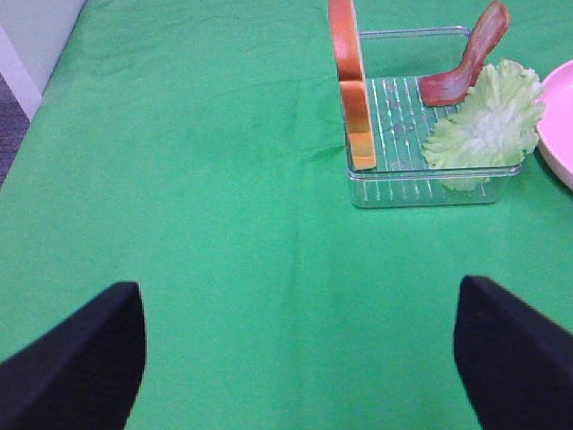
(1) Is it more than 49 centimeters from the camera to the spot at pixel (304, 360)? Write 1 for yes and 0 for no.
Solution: 0
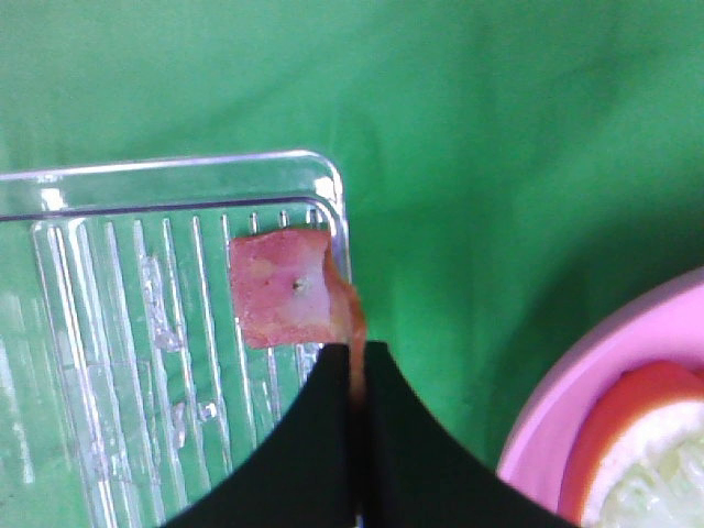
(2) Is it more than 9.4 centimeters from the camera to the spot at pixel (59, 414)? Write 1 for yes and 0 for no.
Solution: 1
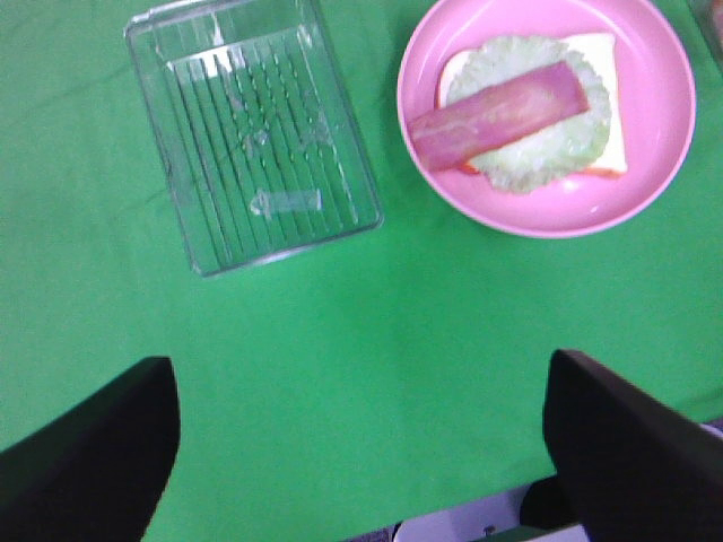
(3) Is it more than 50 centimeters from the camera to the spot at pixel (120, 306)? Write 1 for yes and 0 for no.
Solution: 0
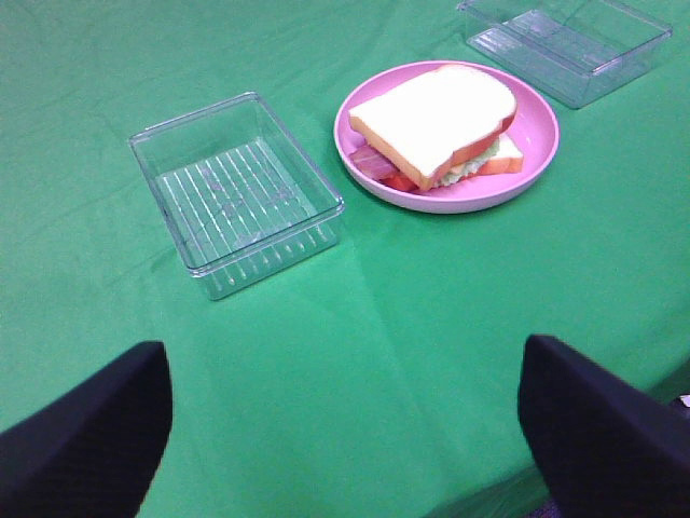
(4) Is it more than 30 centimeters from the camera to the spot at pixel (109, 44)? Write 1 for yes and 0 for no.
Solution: 1
